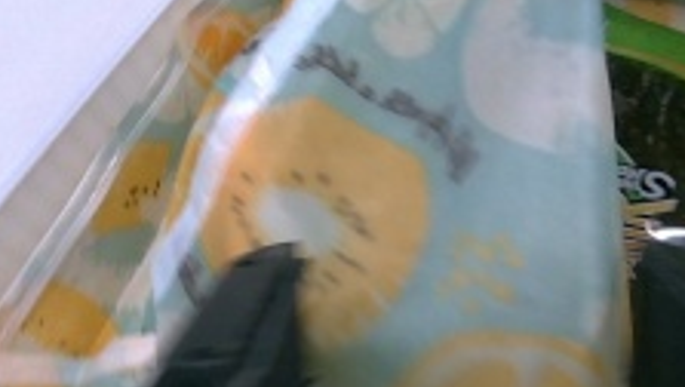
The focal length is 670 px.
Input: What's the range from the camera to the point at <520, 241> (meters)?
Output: Somewhere near 0.098 m.
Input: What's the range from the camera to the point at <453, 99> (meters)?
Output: Somewhere near 0.125 m.
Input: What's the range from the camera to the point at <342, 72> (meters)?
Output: Somewhere near 0.127 m.
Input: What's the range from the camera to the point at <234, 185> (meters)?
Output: Somewhere near 0.103 m.
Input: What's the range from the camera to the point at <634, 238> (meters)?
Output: Somewhere near 0.172 m.
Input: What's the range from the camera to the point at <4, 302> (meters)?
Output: Somewhere near 0.186 m.
